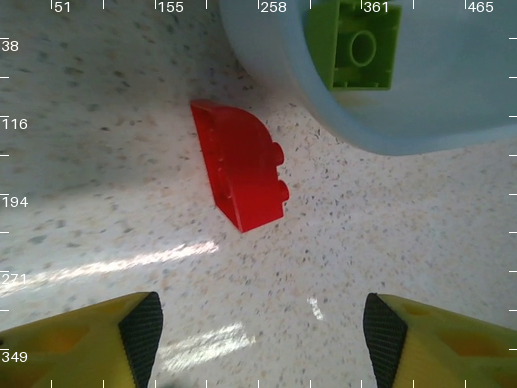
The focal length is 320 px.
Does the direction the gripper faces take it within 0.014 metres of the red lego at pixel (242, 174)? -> Nope
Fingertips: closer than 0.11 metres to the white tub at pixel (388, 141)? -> Yep
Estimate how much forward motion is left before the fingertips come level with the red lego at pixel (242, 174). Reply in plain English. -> Close to 0.035 metres.
